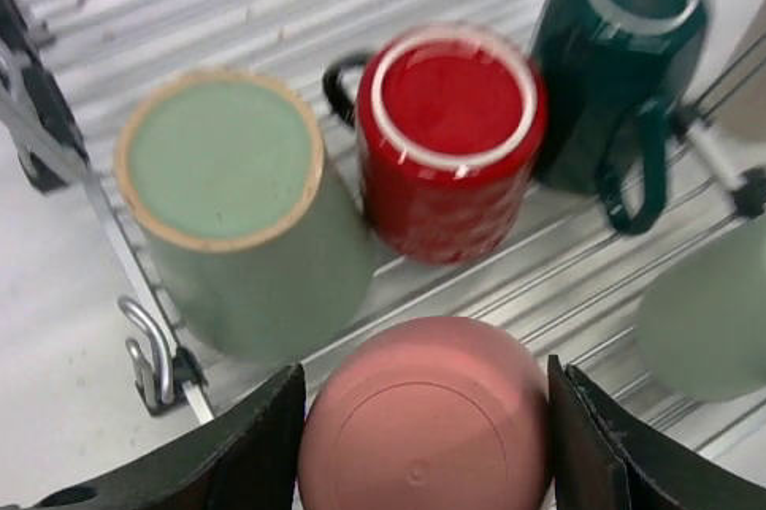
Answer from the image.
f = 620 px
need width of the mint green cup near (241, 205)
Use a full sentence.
The width across the mint green cup near (241, 205) works out to 73 mm.
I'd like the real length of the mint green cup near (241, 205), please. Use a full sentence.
The actual length of the mint green cup near (241, 205) is close to 133 mm.
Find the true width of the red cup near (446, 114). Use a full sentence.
Measured across, the red cup near (446, 114) comes to 85 mm.
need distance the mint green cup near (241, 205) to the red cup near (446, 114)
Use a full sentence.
The real-world distance between the mint green cup near (241, 205) and the red cup near (446, 114) is approximately 94 mm.
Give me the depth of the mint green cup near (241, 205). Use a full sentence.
The image puts the mint green cup near (241, 205) at a depth of 216 mm.
